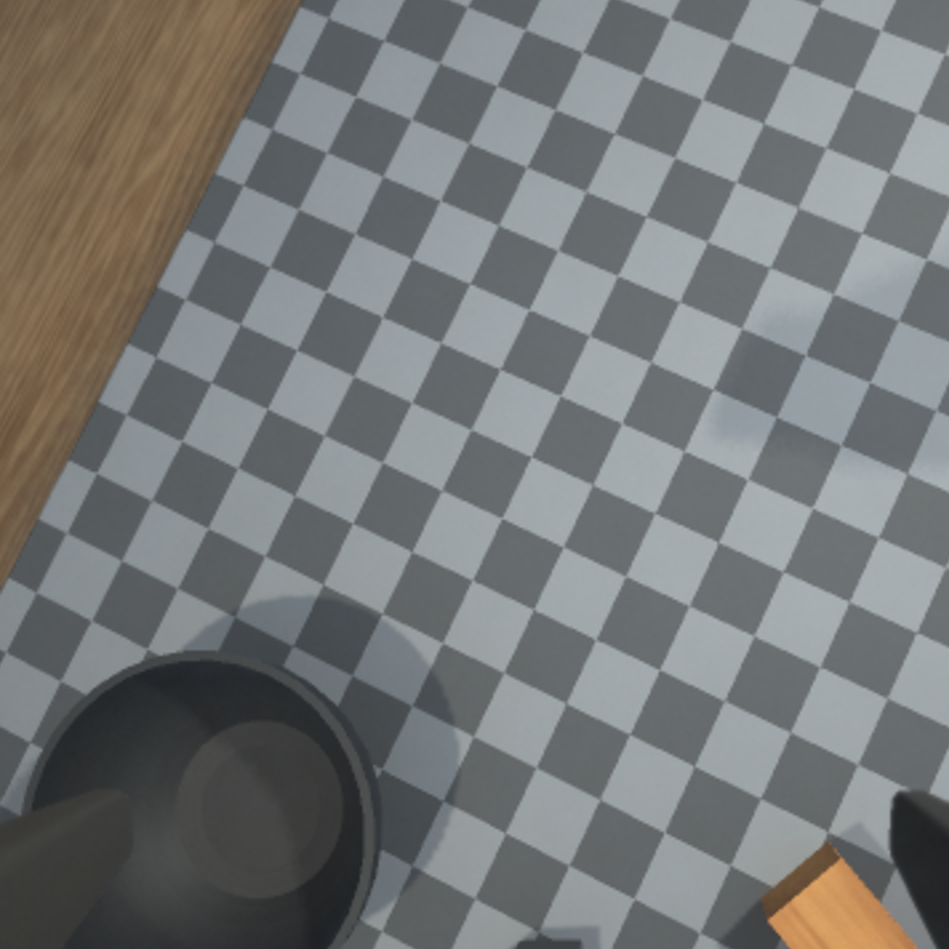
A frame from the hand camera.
Query: Alignment to the bowl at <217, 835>, two components please: lateral and vertical.
Result: 0.123 meters to the left and 0.108 meters down
Query: Alignment to the surface at <734, 209>, two components please: lateral and vertical.
Result: 0.061 meters to the right and 0.112 meters up
Query: Alignment to the surface at <862, 233>, two components please: lateral and vertical.
Result: 0.107 meters to the right and 0.102 meters up
Query: Along the viewing direction, how far away is the surface at <734, 209>?
Result: 0.328 meters
Query: Going 0.15 meters along the direction the fingers point: short of the bowl still? (yes/no)
Result: Yes
